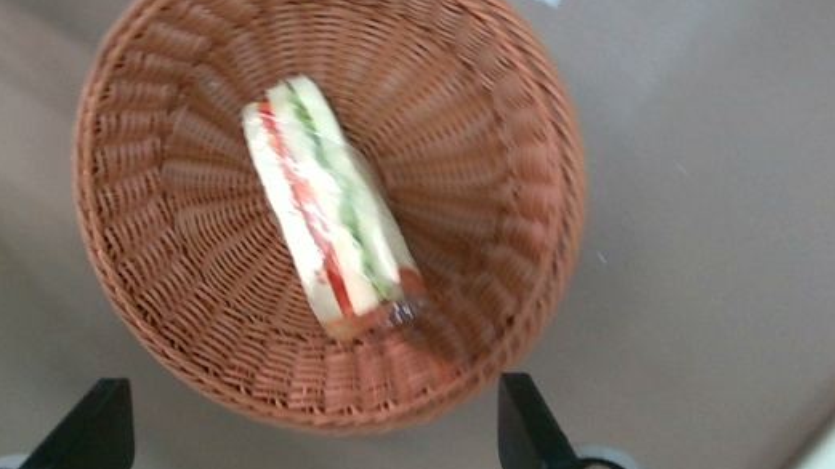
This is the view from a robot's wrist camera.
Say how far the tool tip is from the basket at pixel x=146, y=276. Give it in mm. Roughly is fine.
Roughly 263 mm
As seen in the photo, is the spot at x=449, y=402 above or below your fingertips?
Below
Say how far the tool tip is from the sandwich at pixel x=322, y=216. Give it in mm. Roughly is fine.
Roughly 146 mm
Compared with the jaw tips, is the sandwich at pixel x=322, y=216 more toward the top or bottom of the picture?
Top
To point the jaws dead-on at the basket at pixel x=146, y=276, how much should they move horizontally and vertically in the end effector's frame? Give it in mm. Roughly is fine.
Left by 121 mm; down by 62 mm
